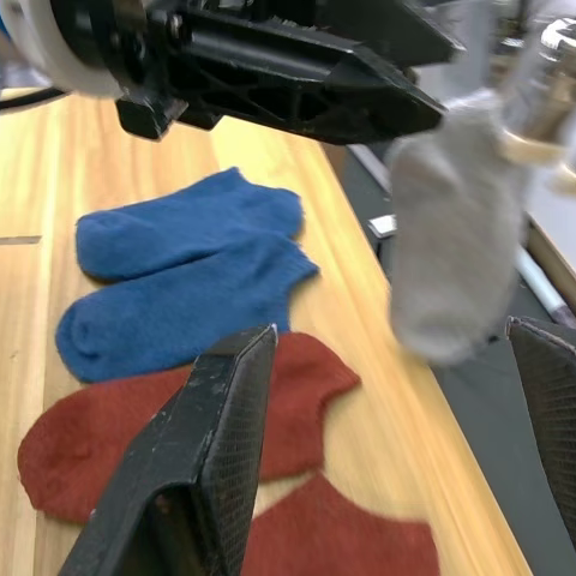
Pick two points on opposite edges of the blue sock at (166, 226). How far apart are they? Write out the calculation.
Actual span ≈ 17.8 cm
Edges: (76, 250), (292, 194)
Apparent span = √((292 - 76)² + (250 - 194)²) = 223 px
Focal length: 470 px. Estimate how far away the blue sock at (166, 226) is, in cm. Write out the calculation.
Distance = focal length · actual span / apparent span = 470 · 17.8 / 223 = 37.5 cm
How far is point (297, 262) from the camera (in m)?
0.373
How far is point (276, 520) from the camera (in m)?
0.256
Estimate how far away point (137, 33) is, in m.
0.122
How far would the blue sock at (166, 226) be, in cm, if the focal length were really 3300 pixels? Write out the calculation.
Distance = focal length · actual span / apparent span = 3300 · 17.8 / 223 = 263.4 cm
